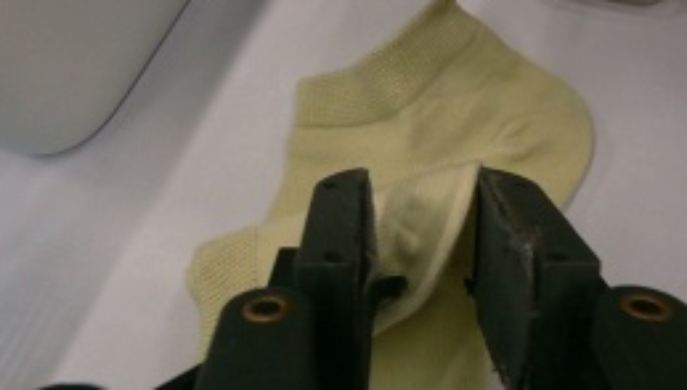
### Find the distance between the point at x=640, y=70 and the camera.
~6.8 inches

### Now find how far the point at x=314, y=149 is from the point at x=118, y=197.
~2.8 inches

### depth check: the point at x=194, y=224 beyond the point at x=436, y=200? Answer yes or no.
yes

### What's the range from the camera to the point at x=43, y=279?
~7.8 inches

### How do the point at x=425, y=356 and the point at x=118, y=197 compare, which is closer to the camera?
the point at x=425, y=356

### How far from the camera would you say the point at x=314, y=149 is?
~7.4 inches

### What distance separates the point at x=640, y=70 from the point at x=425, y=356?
~4.3 inches

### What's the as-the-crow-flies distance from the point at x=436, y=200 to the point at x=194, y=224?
~4.0 inches

